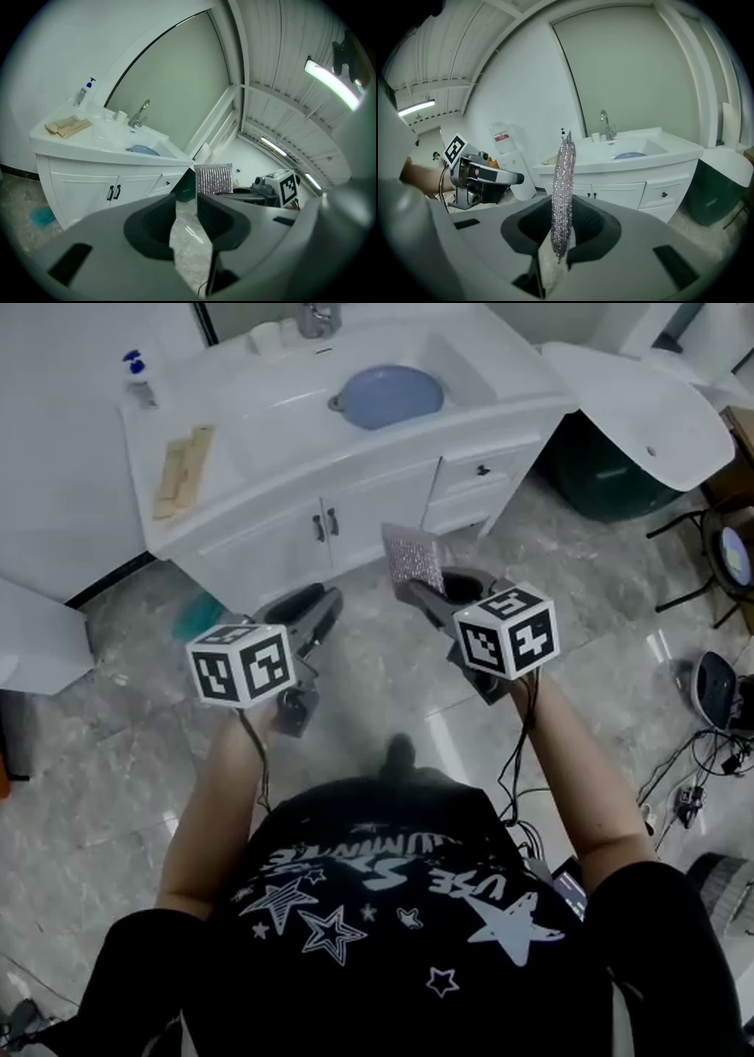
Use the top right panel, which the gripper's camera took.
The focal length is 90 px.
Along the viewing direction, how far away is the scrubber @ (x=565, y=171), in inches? ~3.5 in
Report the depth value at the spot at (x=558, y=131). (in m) ~0.950 m
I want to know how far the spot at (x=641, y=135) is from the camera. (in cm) ~61.9 cm
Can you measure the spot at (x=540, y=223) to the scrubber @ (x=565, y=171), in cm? ~6.0 cm
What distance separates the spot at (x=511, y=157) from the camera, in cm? ~115.5 cm
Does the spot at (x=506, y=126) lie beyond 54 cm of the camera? Yep
